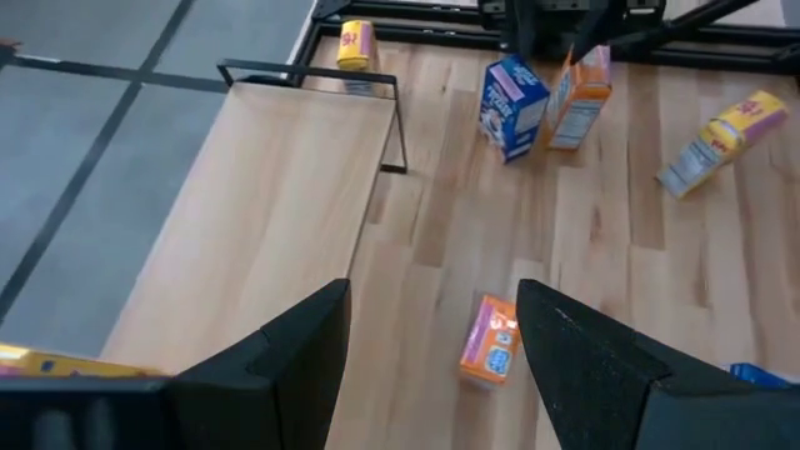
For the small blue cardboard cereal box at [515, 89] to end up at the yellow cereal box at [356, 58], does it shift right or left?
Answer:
Left
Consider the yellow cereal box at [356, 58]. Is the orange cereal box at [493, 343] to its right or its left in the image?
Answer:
Right
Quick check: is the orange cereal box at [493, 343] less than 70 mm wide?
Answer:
Yep
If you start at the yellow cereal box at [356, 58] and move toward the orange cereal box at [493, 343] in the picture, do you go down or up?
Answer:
Down
